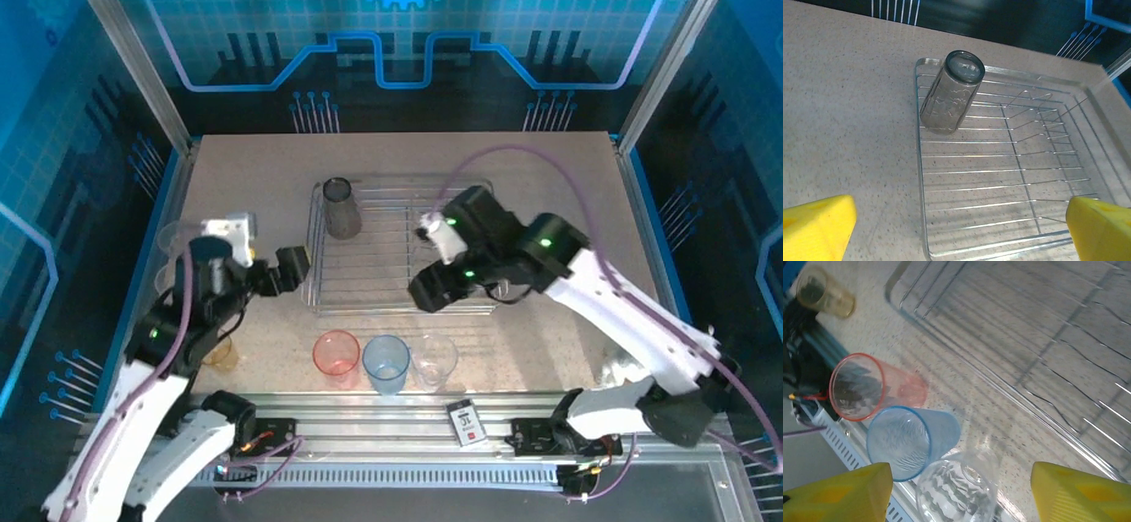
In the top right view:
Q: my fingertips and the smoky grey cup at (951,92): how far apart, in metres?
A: 0.235 m
